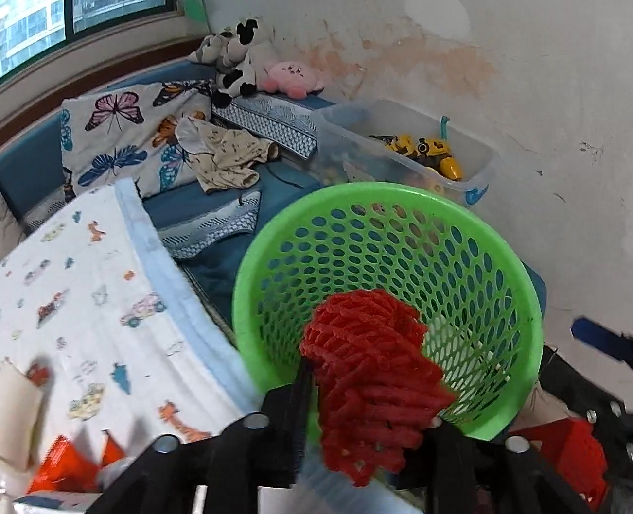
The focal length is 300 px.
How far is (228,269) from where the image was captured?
0.678 meters

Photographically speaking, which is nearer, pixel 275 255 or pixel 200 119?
pixel 275 255

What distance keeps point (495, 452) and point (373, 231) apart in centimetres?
29.8

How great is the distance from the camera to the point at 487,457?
0.189 ft

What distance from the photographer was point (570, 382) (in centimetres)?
9.7

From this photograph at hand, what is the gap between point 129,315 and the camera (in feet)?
0.778

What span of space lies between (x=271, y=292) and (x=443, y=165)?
0.610 metres

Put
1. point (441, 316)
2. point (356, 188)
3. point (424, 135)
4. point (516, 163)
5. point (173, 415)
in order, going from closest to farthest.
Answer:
point (173, 415)
point (356, 188)
point (441, 316)
point (516, 163)
point (424, 135)

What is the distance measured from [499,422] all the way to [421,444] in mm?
150

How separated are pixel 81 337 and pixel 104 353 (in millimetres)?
38

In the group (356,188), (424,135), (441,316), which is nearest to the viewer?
(356,188)

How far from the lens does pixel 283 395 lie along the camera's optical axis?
89mm

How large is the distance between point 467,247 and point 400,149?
383 millimetres

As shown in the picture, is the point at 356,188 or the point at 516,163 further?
the point at 516,163

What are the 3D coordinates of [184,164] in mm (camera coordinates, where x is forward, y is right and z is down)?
(874, -426, -307)

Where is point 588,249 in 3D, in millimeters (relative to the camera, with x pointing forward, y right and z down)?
(565, 736, -48)

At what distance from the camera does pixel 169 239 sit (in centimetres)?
73.1

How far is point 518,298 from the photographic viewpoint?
23.5cm

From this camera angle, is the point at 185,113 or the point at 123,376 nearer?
the point at 123,376

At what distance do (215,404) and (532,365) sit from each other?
0.252m

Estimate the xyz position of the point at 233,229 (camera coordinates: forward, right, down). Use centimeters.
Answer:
(70.9, -20.3, -6.9)

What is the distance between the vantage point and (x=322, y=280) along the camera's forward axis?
14.76 inches

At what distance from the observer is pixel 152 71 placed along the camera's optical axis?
0.896 meters
